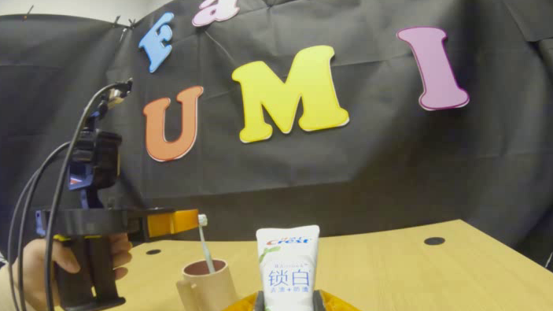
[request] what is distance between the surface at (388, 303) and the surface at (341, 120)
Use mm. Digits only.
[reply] 552
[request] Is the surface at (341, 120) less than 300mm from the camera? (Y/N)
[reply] N
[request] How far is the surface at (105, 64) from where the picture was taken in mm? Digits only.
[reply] 1215
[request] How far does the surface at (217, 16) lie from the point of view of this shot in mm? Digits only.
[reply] 991
